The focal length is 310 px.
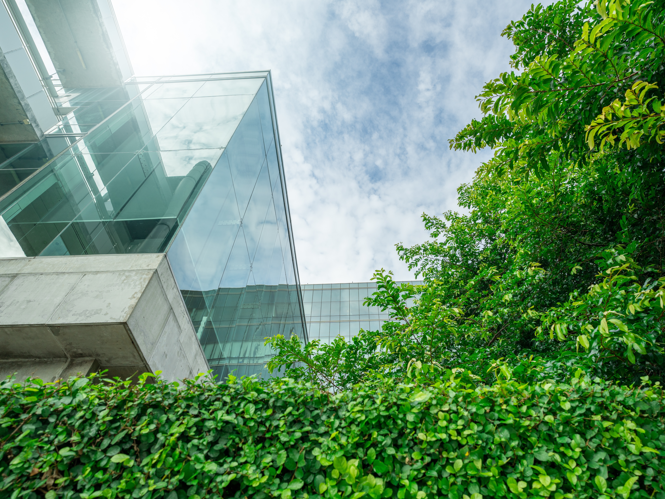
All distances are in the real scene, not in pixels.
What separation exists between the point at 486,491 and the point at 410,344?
2.82 meters

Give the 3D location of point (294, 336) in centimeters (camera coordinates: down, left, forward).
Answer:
(139, 58, 495)

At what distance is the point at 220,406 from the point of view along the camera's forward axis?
2.47 meters

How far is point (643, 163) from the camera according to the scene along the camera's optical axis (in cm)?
359

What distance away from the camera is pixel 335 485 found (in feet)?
6.61

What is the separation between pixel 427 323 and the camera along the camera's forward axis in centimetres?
442

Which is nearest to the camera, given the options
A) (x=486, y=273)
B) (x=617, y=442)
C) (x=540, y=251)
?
(x=617, y=442)

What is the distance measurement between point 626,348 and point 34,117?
44.7 ft

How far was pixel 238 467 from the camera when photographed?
215cm

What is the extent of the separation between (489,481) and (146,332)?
4638 mm

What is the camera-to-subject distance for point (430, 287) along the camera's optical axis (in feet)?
16.1

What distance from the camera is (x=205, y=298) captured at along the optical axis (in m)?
6.58

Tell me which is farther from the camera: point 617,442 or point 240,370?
point 240,370

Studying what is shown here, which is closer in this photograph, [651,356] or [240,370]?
[651,356]

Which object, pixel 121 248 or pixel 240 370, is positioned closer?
pixel 121 248

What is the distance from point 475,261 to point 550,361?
5.62m

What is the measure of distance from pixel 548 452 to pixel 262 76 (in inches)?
501

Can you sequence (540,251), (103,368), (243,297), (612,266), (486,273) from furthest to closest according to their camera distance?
(243,297) → (486,273) → (540,251) → (103,368) → (612,266)

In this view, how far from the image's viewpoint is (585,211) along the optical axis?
5.63 m

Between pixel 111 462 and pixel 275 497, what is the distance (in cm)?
113

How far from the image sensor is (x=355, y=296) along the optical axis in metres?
29.2

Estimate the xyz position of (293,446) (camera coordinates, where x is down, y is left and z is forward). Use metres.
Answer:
(1.44, 0.27, 2.28)

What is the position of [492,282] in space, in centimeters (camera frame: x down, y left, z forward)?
(92, -438, 809)
